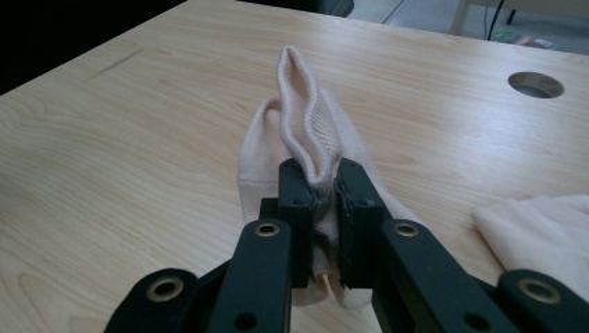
Figure out whether the pale pink sock located at column 299, row 132 or the surface at column 436, row 142 is nearer the camera. Tell me briefly. Answer: The pale pink sock located at column 299, row 132 is nearer the lens.
Is the surface at column 346, row 27 nearer to the point the photo was taken from than the surface at column 310, row 237? (Y/N) Answer: N
How distant is the pale pink sock located at column 299, row 132 from the surface at column 159, row 232? Report lengths in inches. Tell me briefly. Answer: Just about 6.5 inches.
Compared with the surface at column 518, row 262, is the surface at column 39, row 258 closer to the camera? (Y/N) Answer: N
Estimate the camera's range to the surface at column 253, row 189. Report lengths in inches. Tell me briefly. Answer: Approximately 4.3 inches.
Give me the range from the camera to the surface at column 159, row 232. Report lengths in inches. Tell me briefly. Answer: Its depth is about 8.8 inches.
